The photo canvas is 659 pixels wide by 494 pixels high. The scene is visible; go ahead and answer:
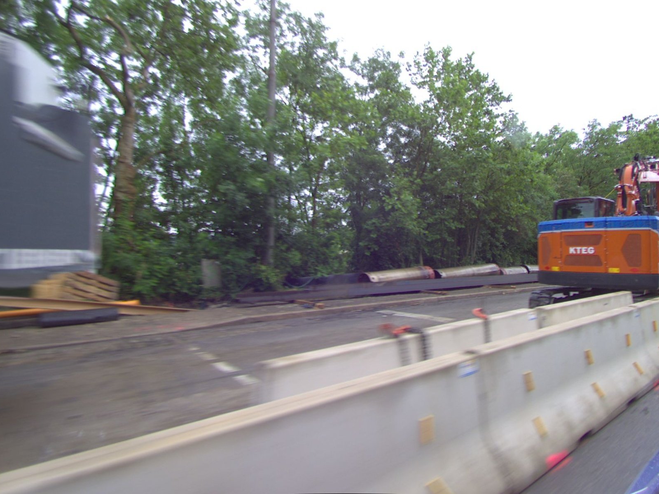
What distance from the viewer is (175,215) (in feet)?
38.7

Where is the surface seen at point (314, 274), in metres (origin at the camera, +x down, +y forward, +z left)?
(0.94, 14.51, 0.53)

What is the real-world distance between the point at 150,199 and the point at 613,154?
36303 millimetres

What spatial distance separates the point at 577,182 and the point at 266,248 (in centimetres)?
2940

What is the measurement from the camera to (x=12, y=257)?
2.77 m

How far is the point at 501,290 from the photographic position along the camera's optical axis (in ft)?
47.8

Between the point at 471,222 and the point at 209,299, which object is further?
the point at 471,222

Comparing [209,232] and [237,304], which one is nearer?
[237,304]

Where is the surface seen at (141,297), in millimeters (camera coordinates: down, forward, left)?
(1260, 10824, 4848)

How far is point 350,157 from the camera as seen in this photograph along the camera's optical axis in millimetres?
17074

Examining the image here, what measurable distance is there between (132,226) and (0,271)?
34.1 feet

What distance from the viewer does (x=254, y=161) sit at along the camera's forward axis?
41.0 ft

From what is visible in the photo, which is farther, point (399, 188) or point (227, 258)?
point (399, 188)

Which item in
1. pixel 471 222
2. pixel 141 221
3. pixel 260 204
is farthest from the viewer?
pixel 471 222

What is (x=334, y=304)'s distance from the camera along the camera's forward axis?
33.7 ft

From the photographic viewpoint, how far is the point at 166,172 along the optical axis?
39.6 ft

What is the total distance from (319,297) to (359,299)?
1.33 metres

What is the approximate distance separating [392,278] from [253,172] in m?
5.50

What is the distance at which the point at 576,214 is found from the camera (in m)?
9.18

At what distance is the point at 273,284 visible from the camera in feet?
41.3

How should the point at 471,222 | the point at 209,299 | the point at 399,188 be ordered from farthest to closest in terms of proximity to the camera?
the point at 471,222
the point at 399,188
the point at 209,299

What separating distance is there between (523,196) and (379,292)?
12.6 m

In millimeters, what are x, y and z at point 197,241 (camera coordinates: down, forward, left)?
(-161, 12086, 3815)
